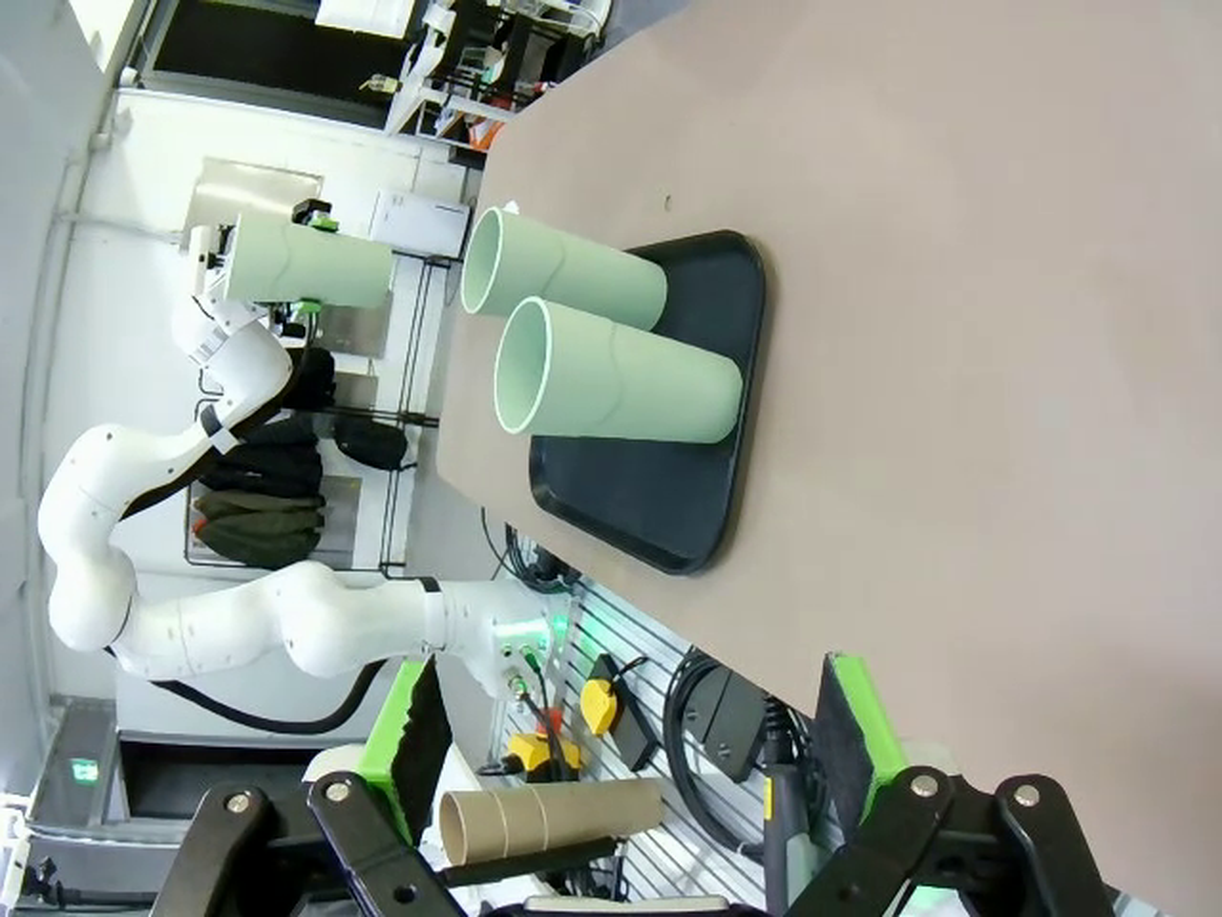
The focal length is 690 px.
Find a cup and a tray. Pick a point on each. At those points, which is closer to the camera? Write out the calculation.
Cup: at (579, 373), depth ≈ 40.4 cm
Tray: at (655, 501), depth ≈ 56.7 cm
Compare the depths: 40.4 < 56.7
Closer: cup
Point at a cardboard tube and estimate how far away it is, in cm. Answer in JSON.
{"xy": [541, 816], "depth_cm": 67.0}
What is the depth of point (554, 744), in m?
0.915
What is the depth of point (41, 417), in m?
3.201
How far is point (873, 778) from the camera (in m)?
0.106
